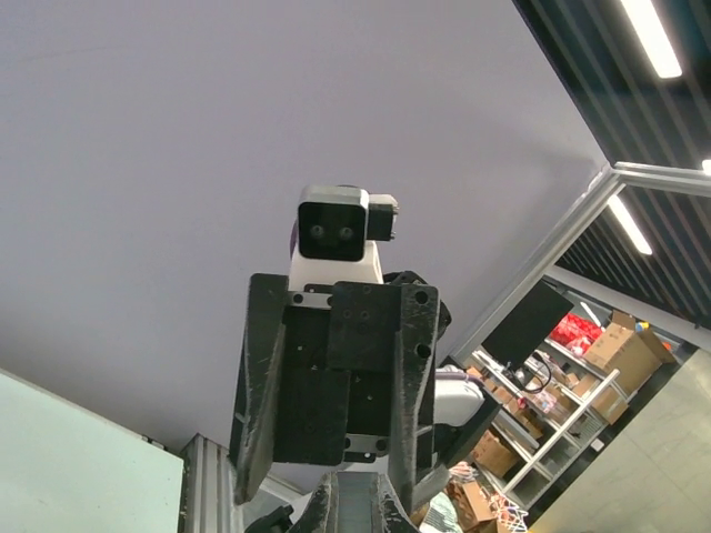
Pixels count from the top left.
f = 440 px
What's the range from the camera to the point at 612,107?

107 inches

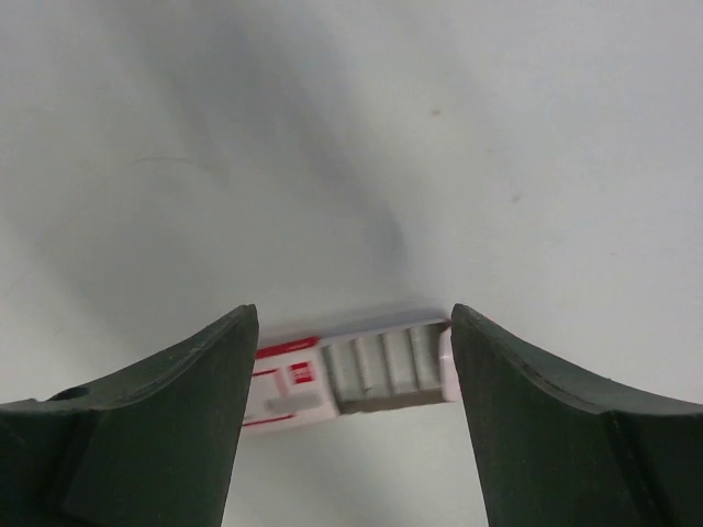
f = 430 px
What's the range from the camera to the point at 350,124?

7 inches

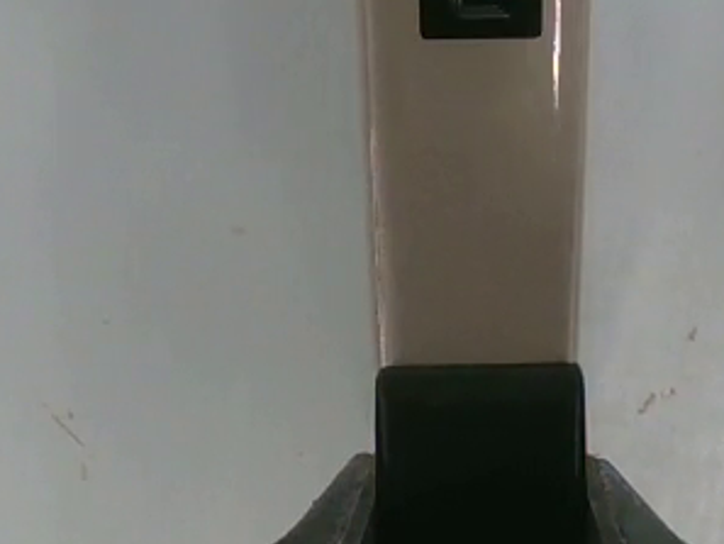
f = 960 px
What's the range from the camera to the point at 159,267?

8 inches

